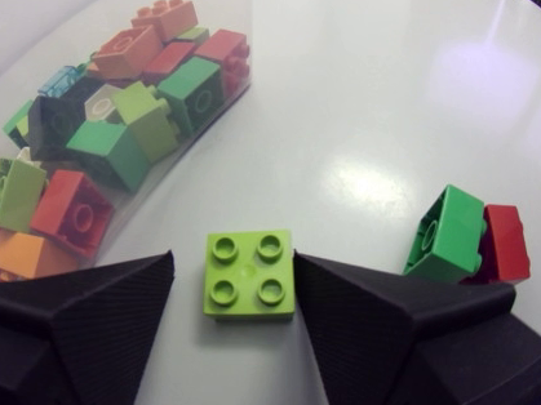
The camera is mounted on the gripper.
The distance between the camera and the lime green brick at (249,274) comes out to 10 cm.
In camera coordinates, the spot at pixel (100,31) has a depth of 7 cm.
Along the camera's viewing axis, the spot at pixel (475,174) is 14 cm out.
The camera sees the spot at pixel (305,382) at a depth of 10 cm.
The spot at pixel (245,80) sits 17 cm from the camera.
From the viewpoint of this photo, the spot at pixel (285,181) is 14 cm away.
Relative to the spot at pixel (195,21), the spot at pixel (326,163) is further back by 4 cm.
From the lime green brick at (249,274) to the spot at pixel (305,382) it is 5 cm.
